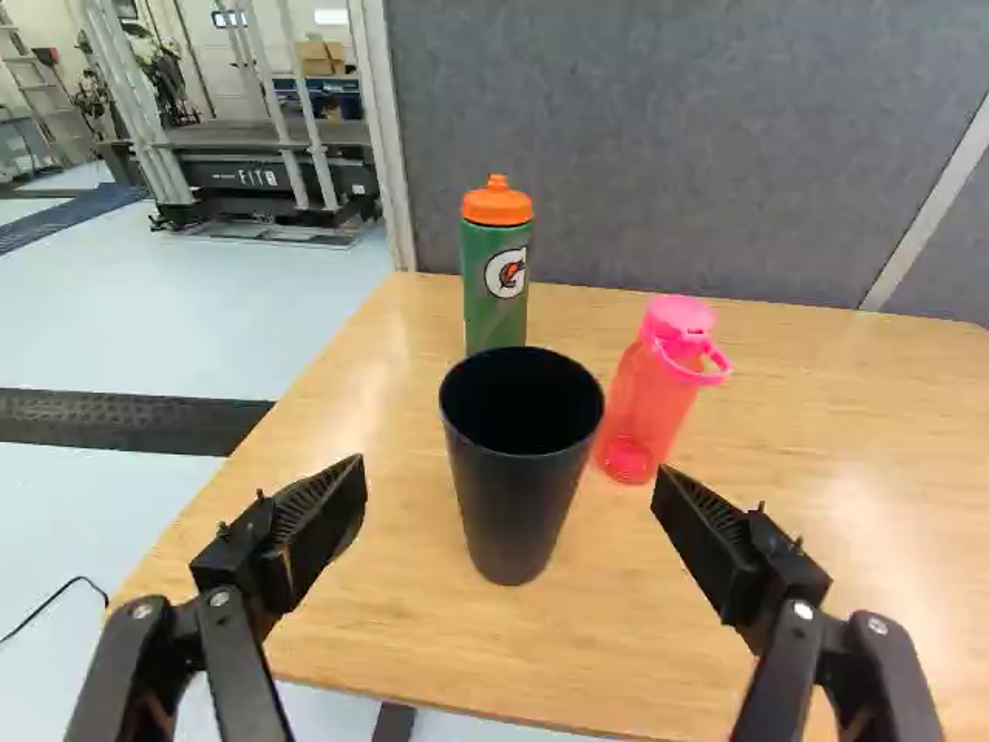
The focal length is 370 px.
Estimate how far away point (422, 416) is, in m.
0.414
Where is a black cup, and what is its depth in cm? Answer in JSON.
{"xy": [521, 481], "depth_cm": 18.4}
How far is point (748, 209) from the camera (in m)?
0.592
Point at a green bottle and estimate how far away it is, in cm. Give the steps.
Location: (495, 308)
Endpoints: (459, 265), (527, 265)
Span in pixels = 527 - 459 = 68 px
Physical span ≈ 7.1 cm
Depth = focal length · physical span / span in pixels = 370 · 7.1 / 68 = 38.6 cm
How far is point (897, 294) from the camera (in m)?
0.643
